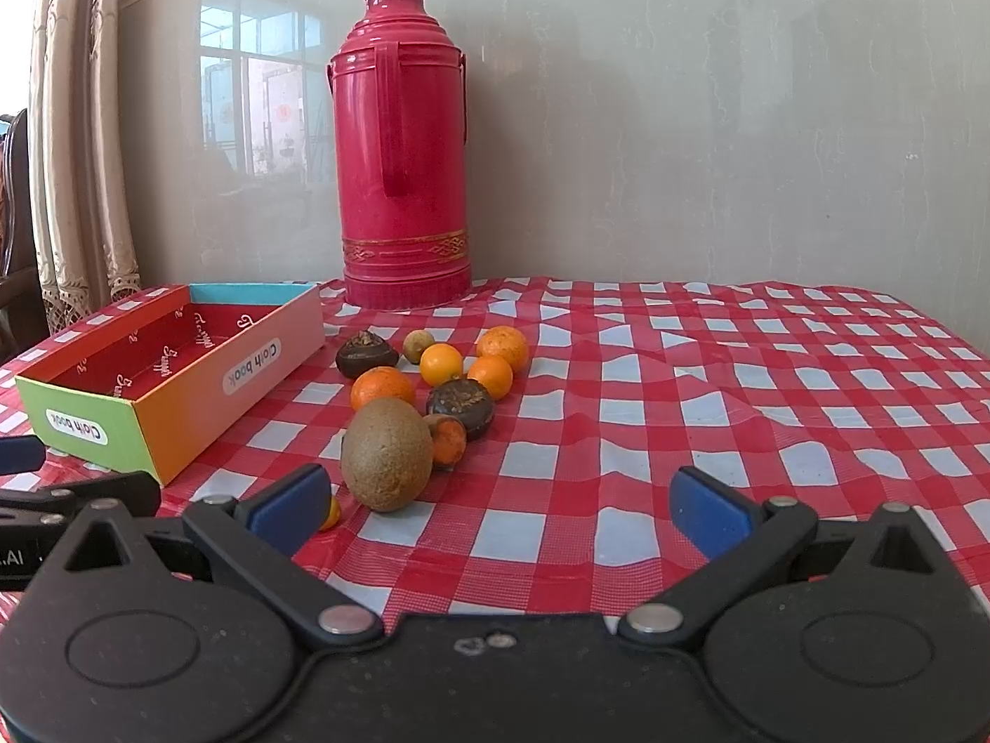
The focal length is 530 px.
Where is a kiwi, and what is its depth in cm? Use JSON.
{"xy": [387, 454], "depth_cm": 23.7}
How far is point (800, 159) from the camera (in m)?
0.561
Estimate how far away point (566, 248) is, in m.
0.654
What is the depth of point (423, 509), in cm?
25.3
